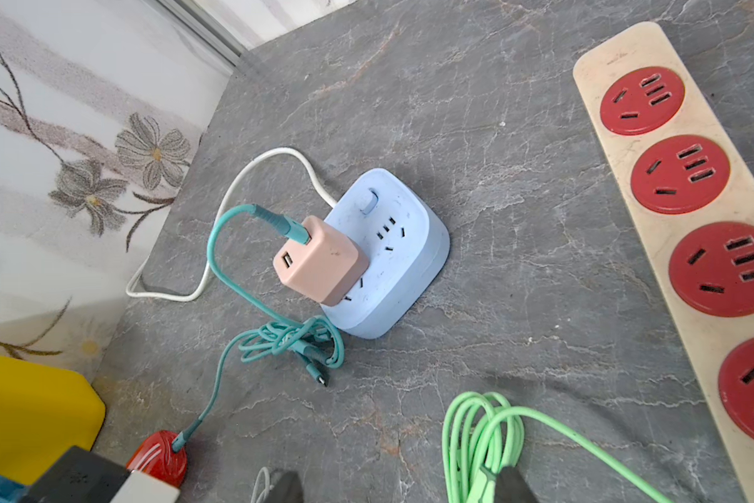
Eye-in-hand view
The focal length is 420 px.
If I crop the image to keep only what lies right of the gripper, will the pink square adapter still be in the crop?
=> no
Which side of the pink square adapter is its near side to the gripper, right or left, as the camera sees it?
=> right
